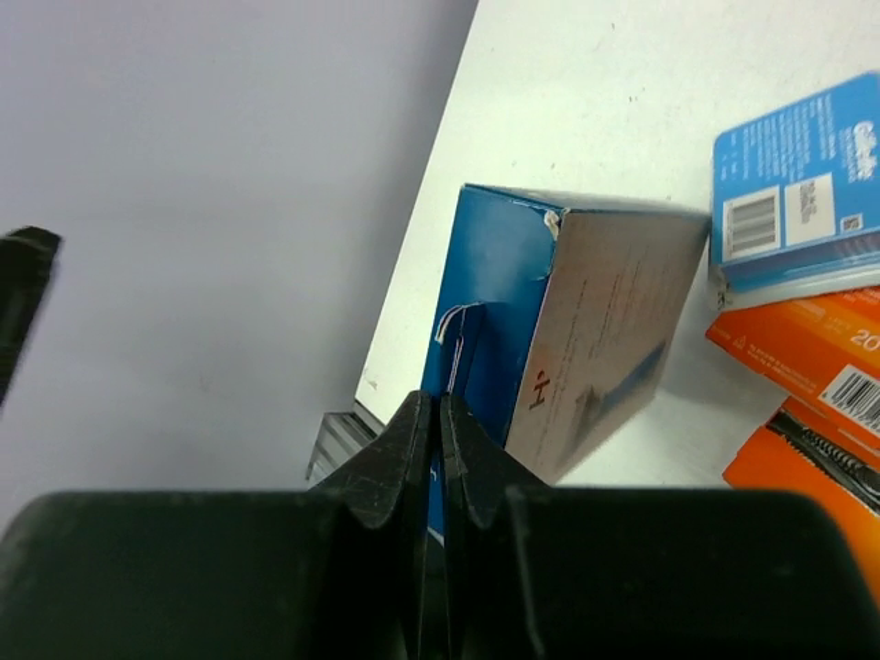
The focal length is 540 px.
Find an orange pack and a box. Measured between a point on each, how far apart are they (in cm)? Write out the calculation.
Orange pack: pixel (811, 344), depth ≈ 23.1 cm
Box: pixel (795, 205), depth ≈ 23.4 cm
Gap in the image plane ≈ 6.1 cm
Depth gap = 23.4 − 23.1 = 0.3 cm
Total distance = √(gap in the image plane² + depth gap²) = √(6.1² + 0.3²) = 6.1 cm
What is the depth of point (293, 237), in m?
0.568
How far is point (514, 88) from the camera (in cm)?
49.0
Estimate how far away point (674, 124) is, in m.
0.358
